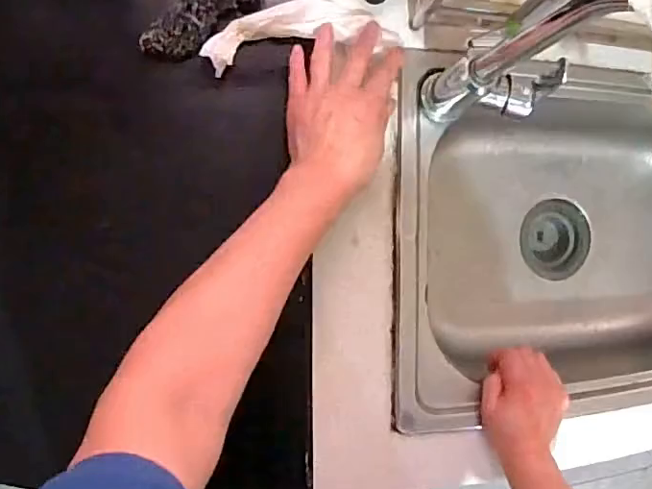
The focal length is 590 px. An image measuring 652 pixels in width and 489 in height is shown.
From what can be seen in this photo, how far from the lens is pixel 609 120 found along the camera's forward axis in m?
0.742

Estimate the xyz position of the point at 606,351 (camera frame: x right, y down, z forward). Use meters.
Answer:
(0.377, 0.157, 0.736)

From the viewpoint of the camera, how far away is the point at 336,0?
556mm

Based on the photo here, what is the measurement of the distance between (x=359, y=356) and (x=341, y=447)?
0.306 feet

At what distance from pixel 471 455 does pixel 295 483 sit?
190 millimetres

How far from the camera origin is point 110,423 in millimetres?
320

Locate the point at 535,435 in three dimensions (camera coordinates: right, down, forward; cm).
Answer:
(19.4, 18.7, 52.0)

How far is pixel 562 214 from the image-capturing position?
76.4cm

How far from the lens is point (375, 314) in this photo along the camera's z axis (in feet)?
1.830

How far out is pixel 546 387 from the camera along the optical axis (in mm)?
549

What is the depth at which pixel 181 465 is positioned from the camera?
0.303m

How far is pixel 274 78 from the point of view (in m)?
0.562

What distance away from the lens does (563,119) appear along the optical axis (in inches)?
29.18

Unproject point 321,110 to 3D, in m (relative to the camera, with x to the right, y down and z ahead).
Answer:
(-0.004, -0.114, 0.495)
